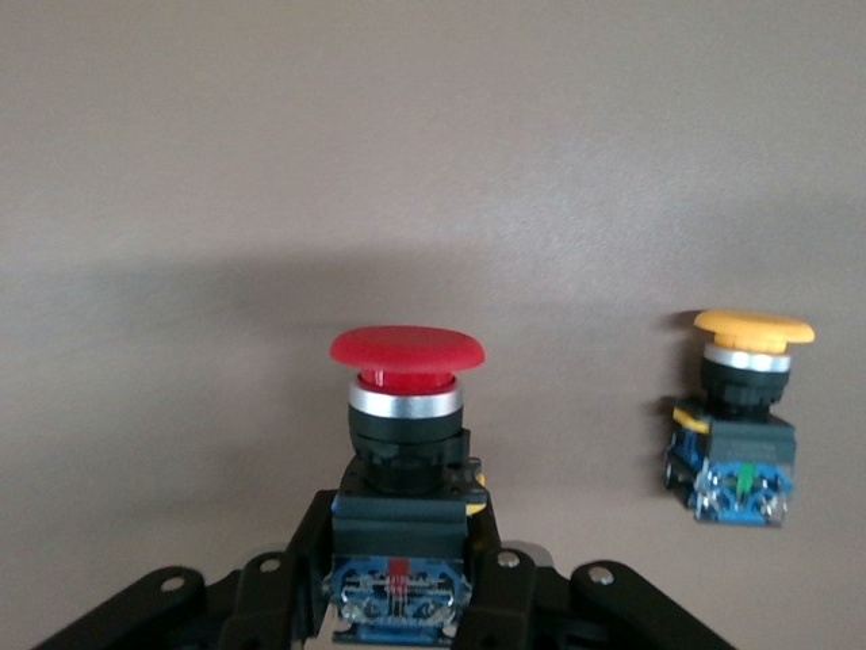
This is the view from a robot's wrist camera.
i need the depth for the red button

4.9 inches.

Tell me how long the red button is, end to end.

1.5 inches.

